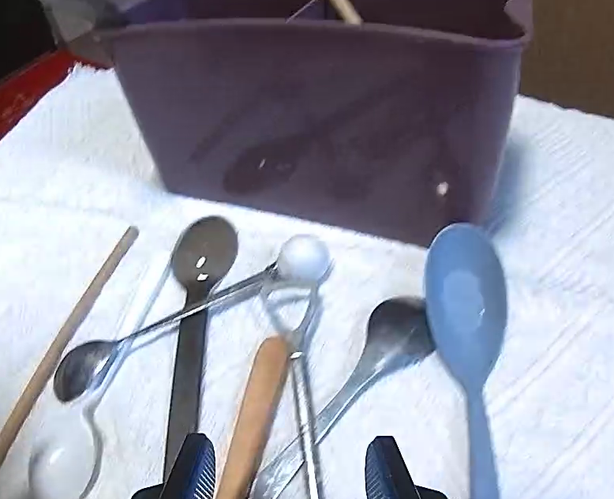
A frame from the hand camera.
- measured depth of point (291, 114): 0.195 m
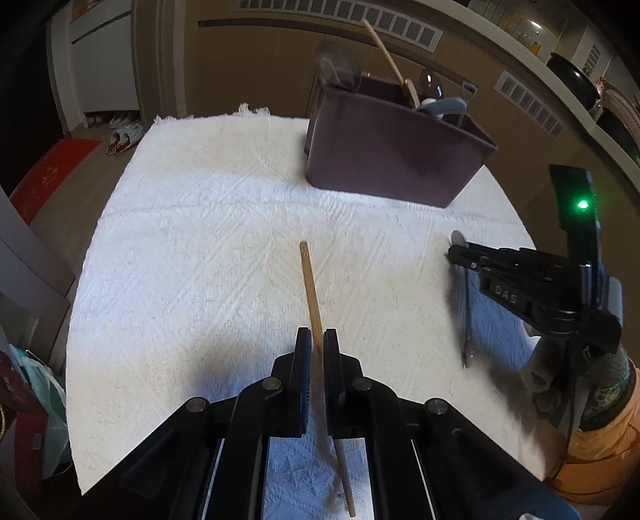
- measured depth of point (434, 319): 0.191 m
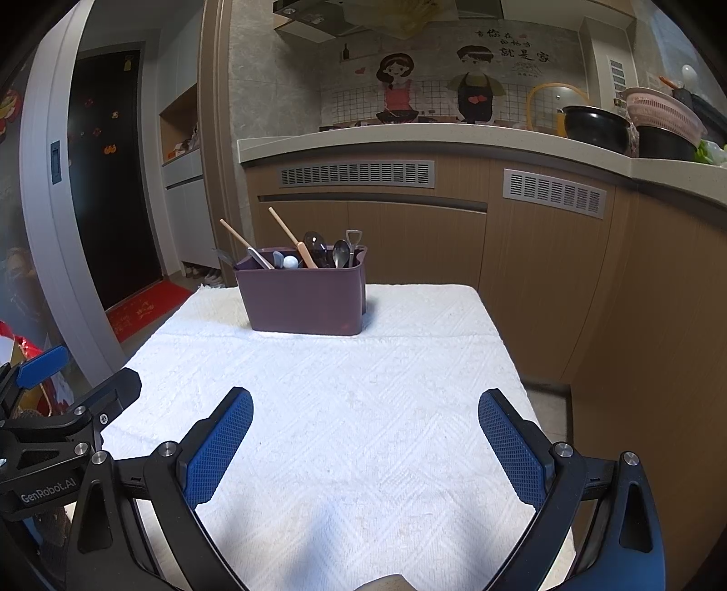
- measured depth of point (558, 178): 0.534 m
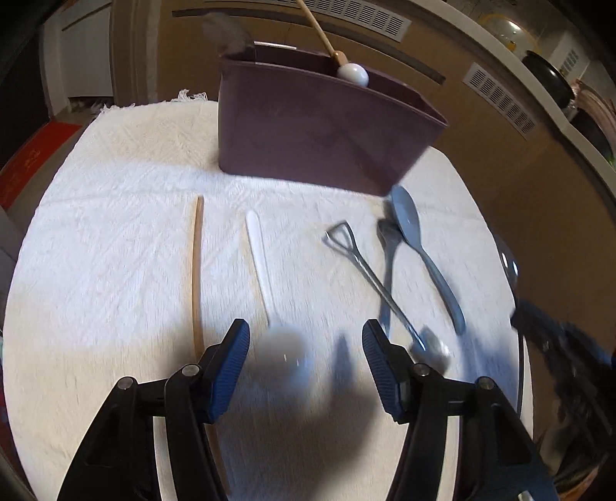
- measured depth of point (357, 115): 0.147 m
